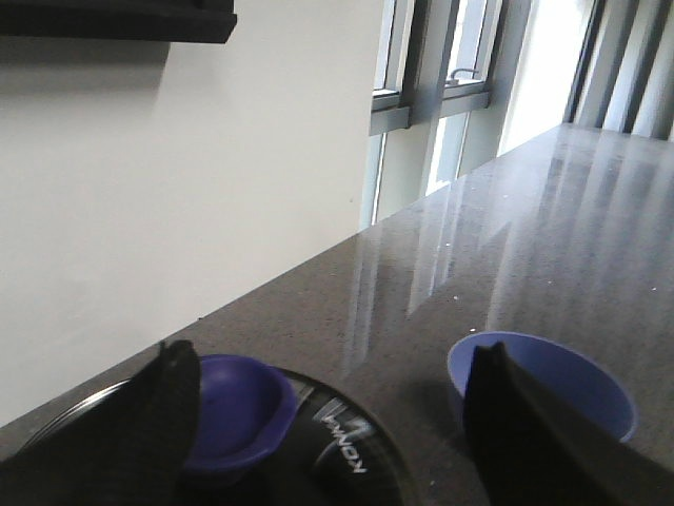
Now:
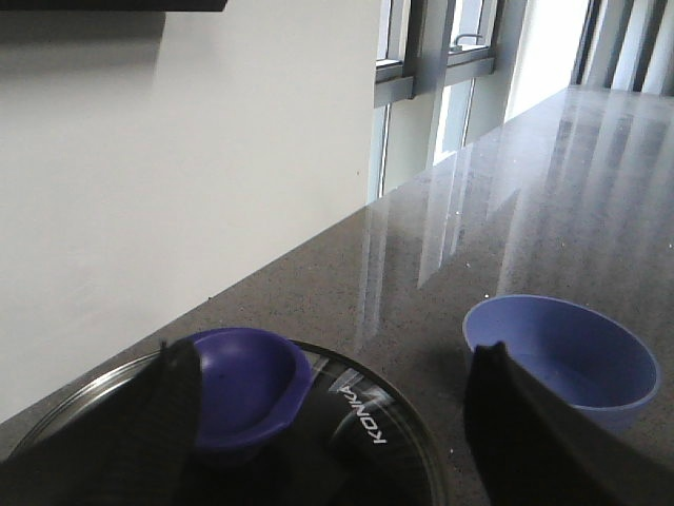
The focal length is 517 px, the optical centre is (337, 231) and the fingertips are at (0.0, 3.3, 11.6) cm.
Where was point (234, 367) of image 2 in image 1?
[222, 394]
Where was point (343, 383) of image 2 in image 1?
[328, 412]
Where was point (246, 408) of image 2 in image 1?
[233, 434]
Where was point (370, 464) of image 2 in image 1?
[351, 493]
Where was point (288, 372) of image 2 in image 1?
[274, 401]
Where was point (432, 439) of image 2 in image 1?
[411, 471]
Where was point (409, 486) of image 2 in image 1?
out of view
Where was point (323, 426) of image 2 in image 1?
[306, 454]
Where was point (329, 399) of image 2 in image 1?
[312, 427]
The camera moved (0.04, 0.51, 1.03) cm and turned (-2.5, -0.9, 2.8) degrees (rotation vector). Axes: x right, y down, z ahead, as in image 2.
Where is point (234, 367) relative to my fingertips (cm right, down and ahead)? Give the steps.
Match in image 1: (222, 394)
Lens distortion: small
Without the rotation = (222, 394) rotated by (2.5, 0.9, -2.8) degrees = (239, 374)
Disparity in y = 374 - 367 = 7 px, too small to triangulate
Depth by eye ≈ 19.8 cm
Right of the camera = (x - centre x) × depth / focal length = (234 - 337) × 19.8 / 517 = -3.9 cm
Down from the camera = (y - centre y) × depth / focal length = (367 - 231) × 19.8 / 517 = 5.2 cm
From the fingertips = (right, down, depth) - fingertips = (-3.9, 5.2, 19.8) - (0.0, 3.3, 11.6) = (-3.9, 1.9, 8.2) cm
Between the fingers? no
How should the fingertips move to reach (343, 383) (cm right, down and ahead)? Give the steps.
Match in image 1: (328, 412)
Lens distortion: small
Without the rotation = (328, 412) rotated by (2.5, 0.9, -2.8) degrees = (344, 387)
Disparity in y = 387 - 383 = 4 px, too small to triangulate
Depth by eye ≈ 25.0 cm
Right of the camera = (x - centre x) × depth / focal length = (343 - 337) × 25.0 / 517 = 0.3 cm
Down from the camera = (y - centre y) × depth / focal length = (383 - 231) × 25.0 / 517 = 7.4 cm
From the fingertips = (right, down, depth) - fingertips = (0.3, 7.4, 25.0) - (0.0, 3.3, 11.6) = (0.3, 4.1, 13.4) cm
Between the fingers? no
